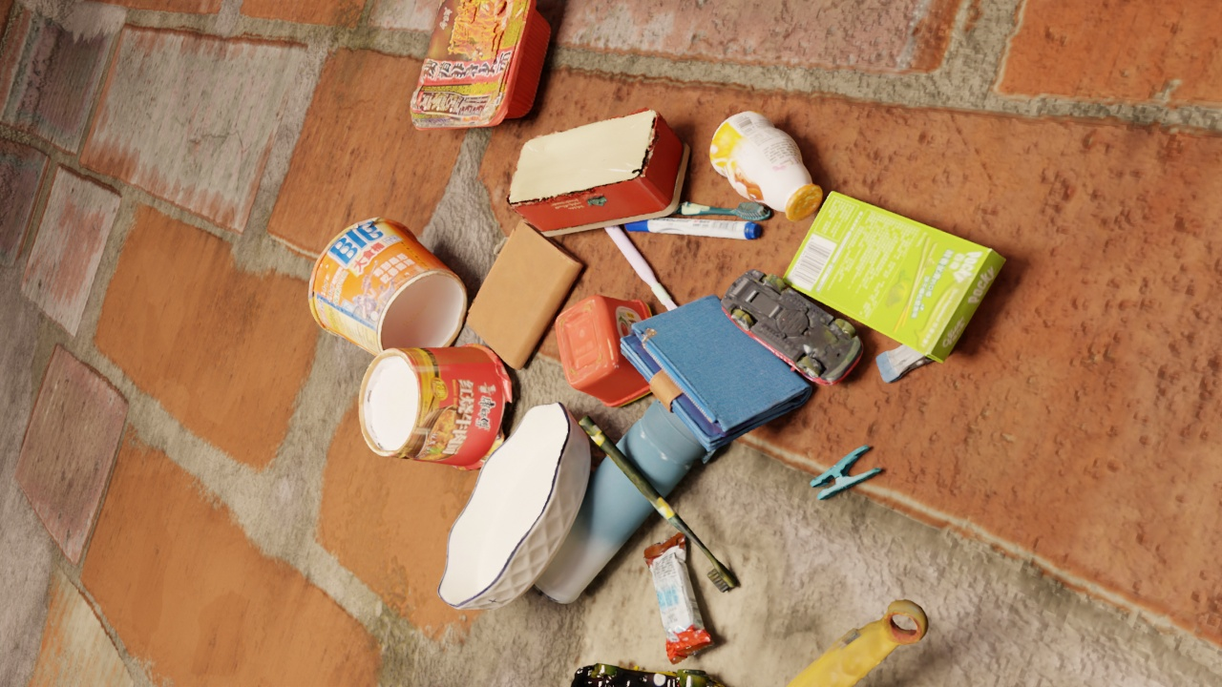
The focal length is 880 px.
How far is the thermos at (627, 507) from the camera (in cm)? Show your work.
Opposite edges: (683, 422), (540, 591)
Real span across the line of sight ~ 19.5 cm
Apparent span = sqrt((683 - 540)**2 + (591 - 422)**2) = 221 px
Depth = focal length * real span / apparent span = 880 * 19.5 / 221 = 77.6 cm
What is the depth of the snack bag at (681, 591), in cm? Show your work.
Opposite edges: (661, 542), (692, 654)
Real span across the line of sight ~ 9.8 cm
Apparent span = sqrt((692 - 661)**2 + (654 - 542)**2) = 116 px
Depth = focal length * real span / apparent span = 880 * 9.8 / 116 = 74.3 cm
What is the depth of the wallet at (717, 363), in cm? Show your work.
Opposite edges: (663, 312), (763, 425)
Real span across the line of sight ~ 12.4 cm
Apparent span = sqrt((763 - 663)**2 + (425 - 312)**2) = 151 px
Depth = focal length * real span / apparent span = 880 * 12.4 / 151 = 72.3 cm
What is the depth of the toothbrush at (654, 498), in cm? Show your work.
Opposite edges: (580, 420), (732, 588)
Real span across the line of sight ~ 18.7 cm
Apparent span = sqrt((732 - 580)**2 + (588 - 420)**2) = 227 px
Depth = focal length * real span / apparent span = 880 * 18.7 / 227 = 72.5 cm
